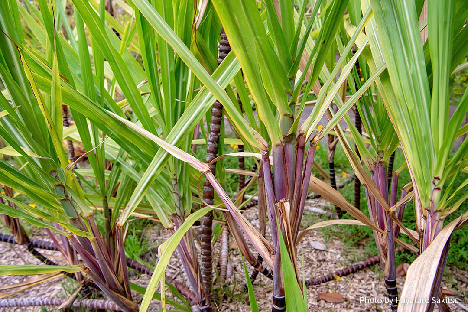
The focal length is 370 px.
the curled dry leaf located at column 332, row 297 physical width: 2.9 cm
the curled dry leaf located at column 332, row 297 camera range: 107.3 cm
